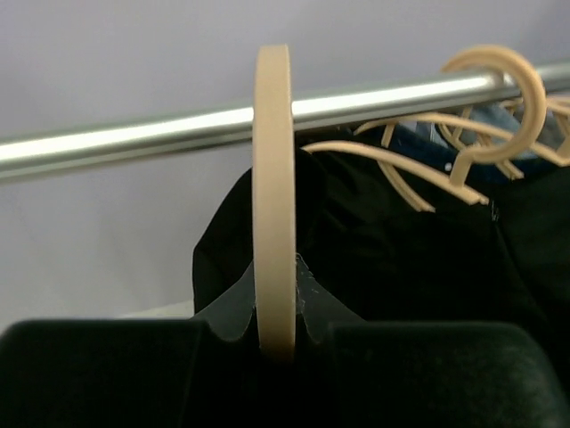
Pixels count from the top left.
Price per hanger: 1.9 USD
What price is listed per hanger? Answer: The listed price is 1.9 USD per hanger.
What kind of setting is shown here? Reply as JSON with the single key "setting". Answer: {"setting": "a clothes rack in front of a plain pale wall"}
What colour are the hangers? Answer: Beige or light tan
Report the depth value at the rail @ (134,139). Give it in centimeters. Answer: 15
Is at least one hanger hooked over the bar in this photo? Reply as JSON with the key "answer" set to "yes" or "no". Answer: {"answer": "yes"}
